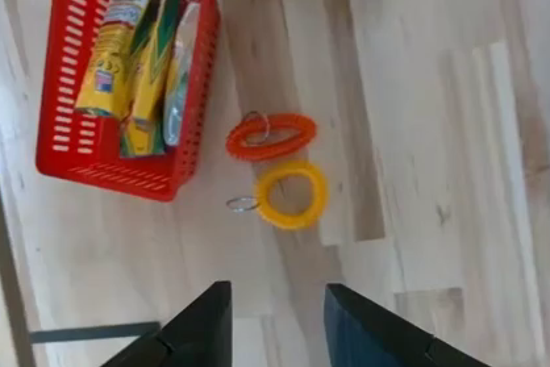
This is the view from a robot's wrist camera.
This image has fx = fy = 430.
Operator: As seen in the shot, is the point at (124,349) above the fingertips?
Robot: No
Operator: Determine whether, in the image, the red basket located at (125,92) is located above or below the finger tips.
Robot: Above
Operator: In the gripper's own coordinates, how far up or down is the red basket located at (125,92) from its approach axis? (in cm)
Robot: Up by 4.7cm
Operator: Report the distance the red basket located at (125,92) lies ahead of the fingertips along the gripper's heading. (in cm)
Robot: 21.7cm
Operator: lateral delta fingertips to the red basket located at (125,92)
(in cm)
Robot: Left by 9.0cm
